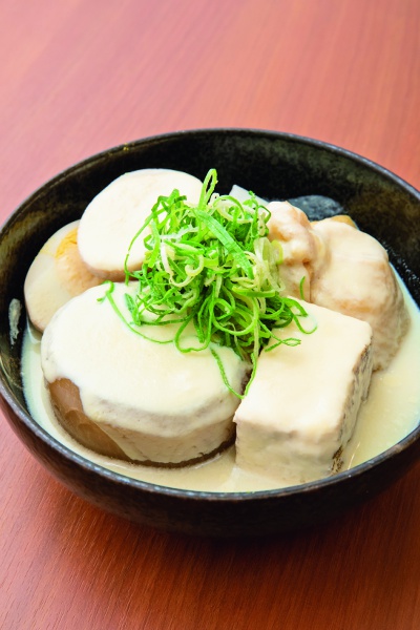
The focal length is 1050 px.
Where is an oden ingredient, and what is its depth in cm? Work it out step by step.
Pixel: (135, 385)
Opposite edges: (43, 335), (232, 438)
Size in the image = √((232 - 43)² + (438 - 335)²) = 215 px
True size ≈ 6.1 cm
Depth = focal length × true size / size in the image = 1050 × 6.1 / 215 = 29.8 cm
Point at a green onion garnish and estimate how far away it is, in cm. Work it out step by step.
Pixel: (212, 276)
Opposite edges: (160, 196), (263, 348)
Size in the image = √((263 - 160)² + (348 - 196)²) = 184 px
True size ≈ 5.4 cm
Depth = focal length × true size / size in the image = 1050 × 5.4 / 184 = 30.8 cm
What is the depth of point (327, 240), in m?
0.338
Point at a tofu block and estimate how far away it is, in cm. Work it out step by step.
Pixel: (306, 399)
Opposite edges: (266, 475), (348, 317)
Size in the image = √((348 - 266)² + (475 - 317)²) = 178 px
True size ≈ 5.0 cm
Depth = focal length × true size / size in the image = 1050 × 5.0 / 178 = 29.5 cm
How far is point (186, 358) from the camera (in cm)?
30.2
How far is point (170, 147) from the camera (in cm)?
37.2
